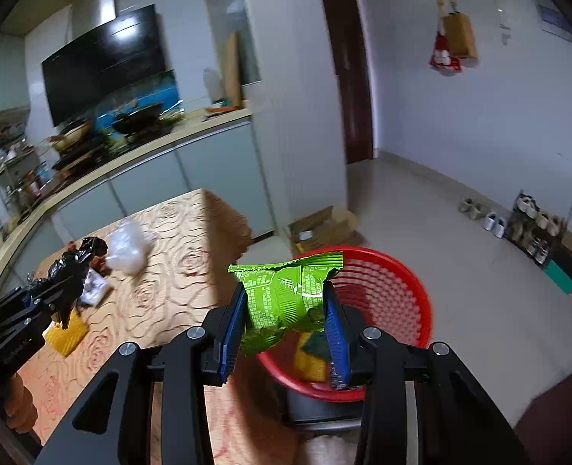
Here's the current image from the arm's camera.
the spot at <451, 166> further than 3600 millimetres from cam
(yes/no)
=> no
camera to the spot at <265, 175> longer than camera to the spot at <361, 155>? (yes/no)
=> no
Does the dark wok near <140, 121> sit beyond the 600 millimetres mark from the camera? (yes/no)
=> yes
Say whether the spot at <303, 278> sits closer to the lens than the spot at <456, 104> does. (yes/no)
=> yes
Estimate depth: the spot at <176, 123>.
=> approximately 1234 millimetres
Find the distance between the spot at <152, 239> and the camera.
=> approximately 412 millimetres
